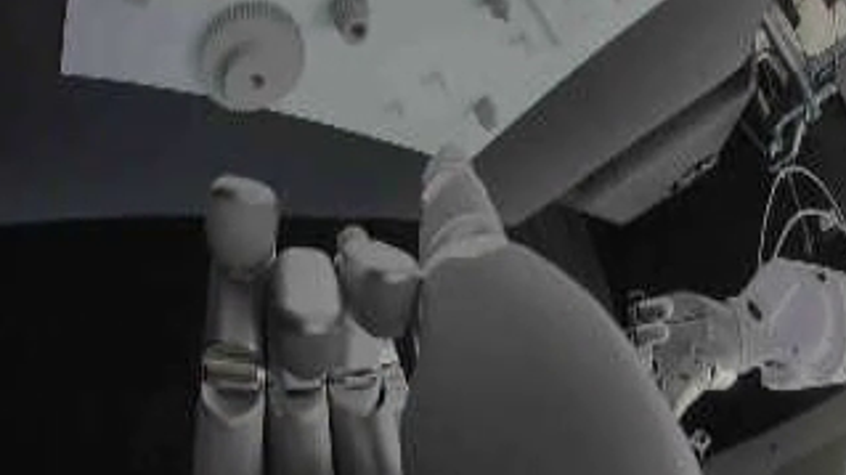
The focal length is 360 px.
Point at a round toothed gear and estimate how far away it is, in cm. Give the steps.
Position in the image: (250, 51)
Opposite edges: (251, 1), (251, 110)
Span in pixels = 110 - 1 = 109 px
Actual span: about 4.9 cm
Distance = focal length * actual span / span in pixels = 360 * 4.9 / 109 = 16.2 cm
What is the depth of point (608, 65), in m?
0.374
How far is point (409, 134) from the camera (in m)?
0.319
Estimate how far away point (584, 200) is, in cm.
100.8
